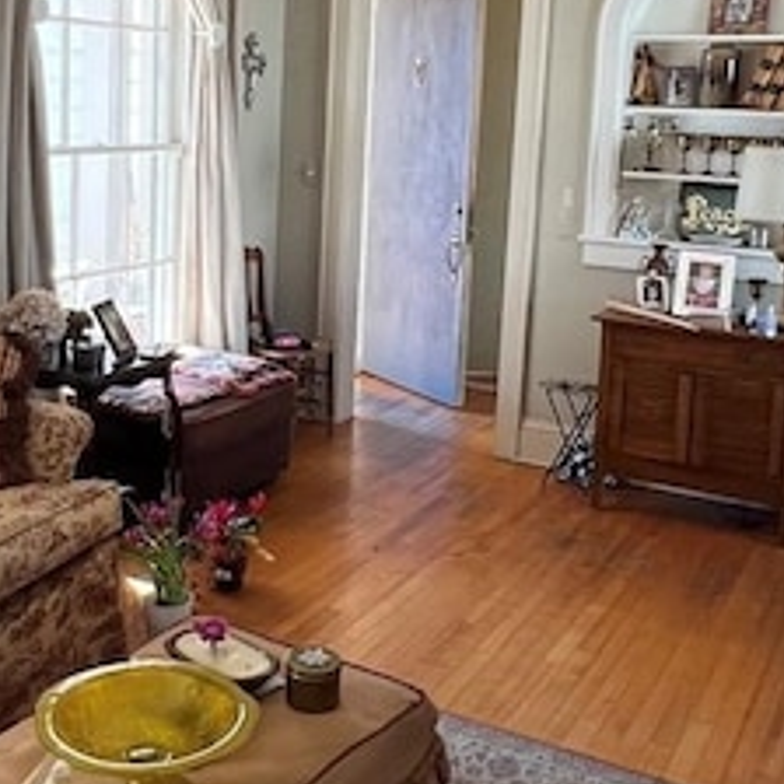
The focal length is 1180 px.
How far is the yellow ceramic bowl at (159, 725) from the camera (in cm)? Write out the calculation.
Opposite edges: (37, 728), (256, 708)
Actual span ≈ 36.1 cm
Span in the image = √((256 − 37)² + (728 − 708)²) = 220 px
Depth = focal length × actual span / span in the image = 1180 × 36.1 / 220 = 193.6 cm
